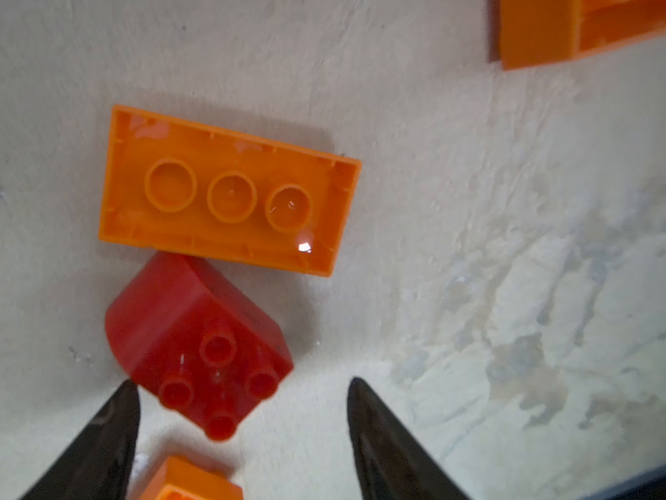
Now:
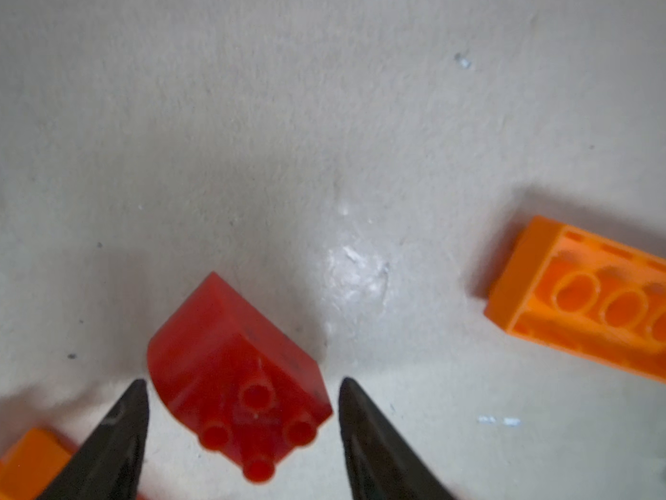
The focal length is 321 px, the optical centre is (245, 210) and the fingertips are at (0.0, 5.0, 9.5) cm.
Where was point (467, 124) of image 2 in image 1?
[30, 12]
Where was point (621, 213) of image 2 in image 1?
[245, 102]
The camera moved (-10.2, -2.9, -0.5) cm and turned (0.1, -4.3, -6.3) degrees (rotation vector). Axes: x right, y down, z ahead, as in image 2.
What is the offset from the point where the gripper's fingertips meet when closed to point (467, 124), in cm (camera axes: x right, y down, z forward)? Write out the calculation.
In image 1: (30, 12)
Lens distortion: small
Without the rotation = (30, 12) rotated by (-0.1, 4.3, 6.3) degrees = (85, 1)
Parallax in x = 85 - 467 = -382 px
Pixels from centre = 85 - 245 = -160 px
Depth = (focal length × move right - pixels from centre × move ahead) / parallax = (321 × (-10.2) - (-160) × (-0.5)) / (-382) = (-3274.2 - 80) / (-382) = -3354.2 / (-382) = 8.8 cm
Right of the camera ≈ 6.1 cm
Down from the camera ≈ -2.2 cm
From the fingertips = (right, down, depth) - fingertips = (6.1, -2.2, 8.8) - (0.0, 5.0, 9.5) = (6.1, -7.2, -0.7) cm
Is that point where the fingertips would close? no
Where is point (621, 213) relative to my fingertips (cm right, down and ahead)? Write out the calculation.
In image 1: (245, 102)
Lens distortion: small
Without the rotation = (245, 102) rotated by (-0.1, 4.3, 6.3) degrees = (281, 104)
Parallax in x = 281 - 621 = -340 px
Pixels from centre = 281 - 245 = 36 px
Depth = (focal length × move right - pixels from centre × move ahead) / parallax = (321 × (-10.2) - 36 × (-0.5)) / (-340) = (-3274.2 - (-18)) / (-340) = -3256.2 / (-340) = 9.6 cm
Right of the camera = (x - centre x) × depth / focal length = (621 - 245) × 9.6 / 321 = 11.2 cm
Down from the camera = (y - centre y) × depth / focal length = (213 - 210) × 9.6 / 321 = 0.1 cm
From the fingertips = (right, down, depth) - fingertips = (11.2, 0.1, 9.6) - (0.0, 5.0, 9.5) = (11.2, -4.9, 0.1) cm
Is that point where the fingertips would close? no
